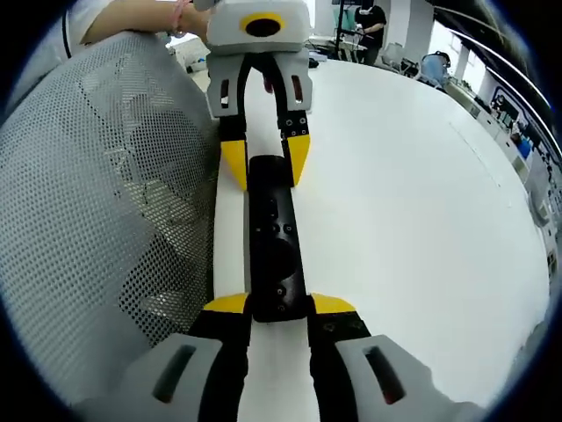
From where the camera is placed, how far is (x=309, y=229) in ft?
0.509

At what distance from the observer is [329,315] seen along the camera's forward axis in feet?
0.253

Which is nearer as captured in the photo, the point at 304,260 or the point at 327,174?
the point at 304,260

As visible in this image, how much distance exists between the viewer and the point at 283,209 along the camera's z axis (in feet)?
0.501

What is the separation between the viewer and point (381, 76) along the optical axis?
1.517 feet

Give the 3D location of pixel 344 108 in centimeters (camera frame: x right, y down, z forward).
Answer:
(11.5, -17.9, 27.6)

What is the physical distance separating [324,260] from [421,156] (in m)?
0.232

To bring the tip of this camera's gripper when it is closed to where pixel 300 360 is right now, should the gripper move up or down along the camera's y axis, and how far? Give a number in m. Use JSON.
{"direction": "down", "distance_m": 0.051}

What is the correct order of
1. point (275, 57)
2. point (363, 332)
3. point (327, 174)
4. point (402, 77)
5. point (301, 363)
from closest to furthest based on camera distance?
point (363, 332) < point (301, 363) < point (275, 57) < point (327, 174) < point (402, 77)

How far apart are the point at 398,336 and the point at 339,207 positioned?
5.10 inches

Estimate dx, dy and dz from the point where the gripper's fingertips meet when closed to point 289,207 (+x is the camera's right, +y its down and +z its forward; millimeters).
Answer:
(-3, -57, 29)

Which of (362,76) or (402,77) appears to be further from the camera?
(402,77)

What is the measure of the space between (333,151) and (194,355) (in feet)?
0.740

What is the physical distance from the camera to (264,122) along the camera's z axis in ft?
0.811

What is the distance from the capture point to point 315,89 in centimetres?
32.6

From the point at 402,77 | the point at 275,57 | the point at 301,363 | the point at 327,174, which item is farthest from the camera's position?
the point at 402,77

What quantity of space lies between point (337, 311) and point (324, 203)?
107mm

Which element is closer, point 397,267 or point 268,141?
point 397,267

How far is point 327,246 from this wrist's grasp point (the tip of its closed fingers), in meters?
0.042

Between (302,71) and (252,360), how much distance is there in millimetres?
236

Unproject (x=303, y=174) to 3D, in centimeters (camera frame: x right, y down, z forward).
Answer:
(2.5, -3.7, 18.9)

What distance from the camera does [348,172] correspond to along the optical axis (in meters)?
0.190

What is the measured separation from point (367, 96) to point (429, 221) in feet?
1.036

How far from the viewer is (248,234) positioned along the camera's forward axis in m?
0.154

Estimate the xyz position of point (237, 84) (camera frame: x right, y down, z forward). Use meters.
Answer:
(-0.036, -0.107, 0.129)

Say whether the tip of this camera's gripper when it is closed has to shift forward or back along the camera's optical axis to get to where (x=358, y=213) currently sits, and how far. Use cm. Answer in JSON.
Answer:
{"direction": "forward", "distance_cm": 3.5}

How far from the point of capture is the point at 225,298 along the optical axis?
95 mm
